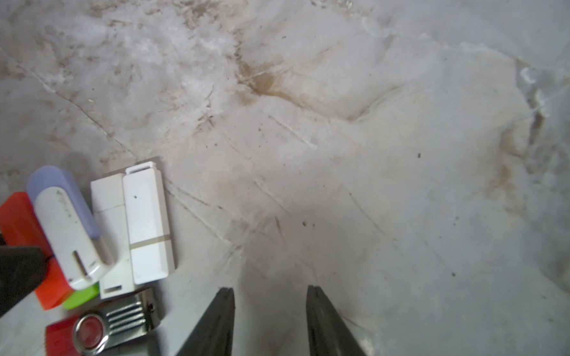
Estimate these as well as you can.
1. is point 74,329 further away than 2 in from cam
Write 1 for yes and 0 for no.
1
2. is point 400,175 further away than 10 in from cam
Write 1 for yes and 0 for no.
0
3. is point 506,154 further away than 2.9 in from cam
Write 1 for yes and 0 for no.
1
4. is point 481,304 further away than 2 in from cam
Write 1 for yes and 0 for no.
1
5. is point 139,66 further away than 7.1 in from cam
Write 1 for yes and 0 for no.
0
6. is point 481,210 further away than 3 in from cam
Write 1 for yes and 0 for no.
1
